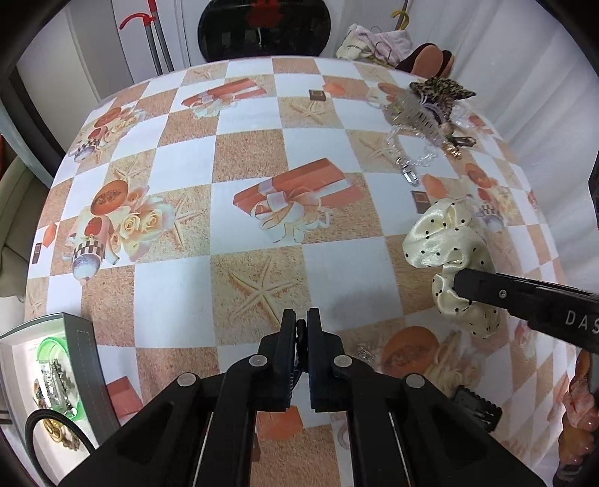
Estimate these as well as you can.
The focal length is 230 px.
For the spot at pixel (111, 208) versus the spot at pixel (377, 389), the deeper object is the spot at pixel (111, 208).
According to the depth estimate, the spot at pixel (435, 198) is 19.8 cm from the camera.
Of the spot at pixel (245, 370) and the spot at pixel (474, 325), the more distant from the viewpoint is the spot at pixel (474, 325).
